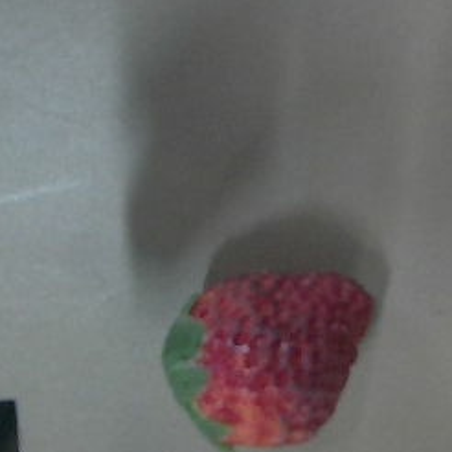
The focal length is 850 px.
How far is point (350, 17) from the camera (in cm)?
14.8
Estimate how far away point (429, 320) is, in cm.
16.7
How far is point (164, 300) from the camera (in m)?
0.173
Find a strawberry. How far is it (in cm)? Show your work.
Pixel: (261, 350)
Opposite edges: (164, 361), (353, 361)
Apparent span = 353 − 164 = 189 px
Physical span ≈ 3.4 cm
Distance from the camera = focal length × physical span / apparent span = 850 × 3.4 / 189 = 15.3 cm
